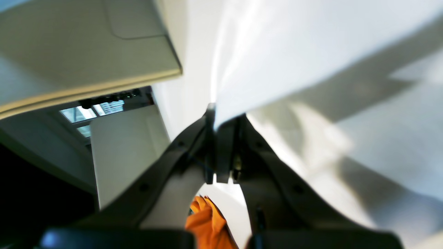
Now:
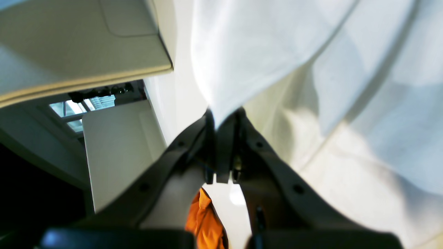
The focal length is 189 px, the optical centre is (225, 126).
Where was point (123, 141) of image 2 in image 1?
[131, 148]
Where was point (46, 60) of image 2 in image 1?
[42, 67]
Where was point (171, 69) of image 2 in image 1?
[180, 73]
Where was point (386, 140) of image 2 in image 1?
out of view
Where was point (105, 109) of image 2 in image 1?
[113, 114]
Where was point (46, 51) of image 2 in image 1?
[43, 56]
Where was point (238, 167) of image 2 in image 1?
on the gripper
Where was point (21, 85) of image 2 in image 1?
[13, 96]
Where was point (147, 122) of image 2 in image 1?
[155, 128]
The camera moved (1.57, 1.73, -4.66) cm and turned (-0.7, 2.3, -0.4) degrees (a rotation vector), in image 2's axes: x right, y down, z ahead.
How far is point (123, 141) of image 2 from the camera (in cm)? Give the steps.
Same point in image 1: (131, 148)
Lens distortion: small
With the camera's turn undone = (131, 148) rotated by (0.7, -2.3, 0.4) degrees = (121, 145)
Shift in y = 145 - 141 = 4 px, too small to triangulate
Depth by eye ≈ 98.0 cm
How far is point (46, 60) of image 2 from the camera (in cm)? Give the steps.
Same point in image 1: (42, 67)
Lens distortion: small
With the camera's turn undone = (42, 67) rotated by (0.7, -2.3, 0.4) degrees = (26, 61)
Shift in x = 26 - 46 = -20 px
Pixels from centre = 26 - 225 = -199 px
Depth = (focal length × move right - pixels from centre × move ahead) / shift = (189 × 1.57 - (-199) × (-4.66)) / (-20) = (296.73 - 927.34) / (-20) = -630.61 / (-20) = 31.5 cm
